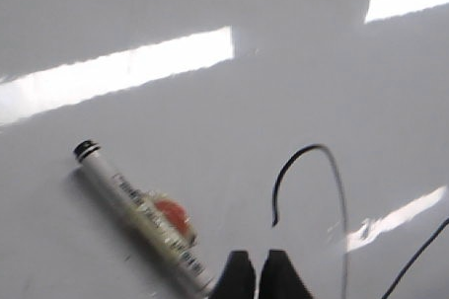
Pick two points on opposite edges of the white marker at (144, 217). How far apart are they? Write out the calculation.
True size: about 1.8 cm
Edge pixels: (134, 227), (157, 207)
Apparent size = sqrt((157 - 134)^2 + (227 - 207)^2) = 30 px
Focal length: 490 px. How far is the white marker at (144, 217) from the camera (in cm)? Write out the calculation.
Depth = focal length * true size / apparent size = 490 * 1.8 / 30 = 29.4 cm
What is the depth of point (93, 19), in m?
0.343
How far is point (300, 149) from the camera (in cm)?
36.7
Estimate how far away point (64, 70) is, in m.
0.321
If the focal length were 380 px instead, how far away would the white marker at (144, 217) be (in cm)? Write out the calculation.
Depth = focal length * true size / apparent size = 380 * 1.8 / 30 = 22.8 cm
